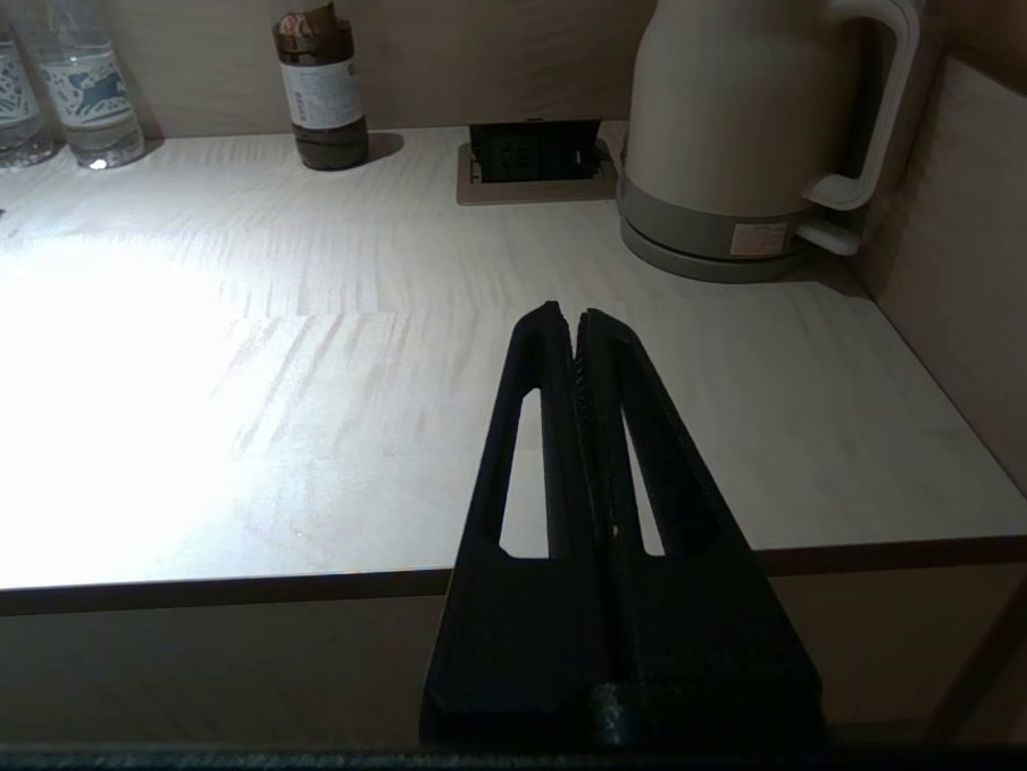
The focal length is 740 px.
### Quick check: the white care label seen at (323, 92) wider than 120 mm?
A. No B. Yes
A. No

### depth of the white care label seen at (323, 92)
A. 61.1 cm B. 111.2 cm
A. 61.1 cm

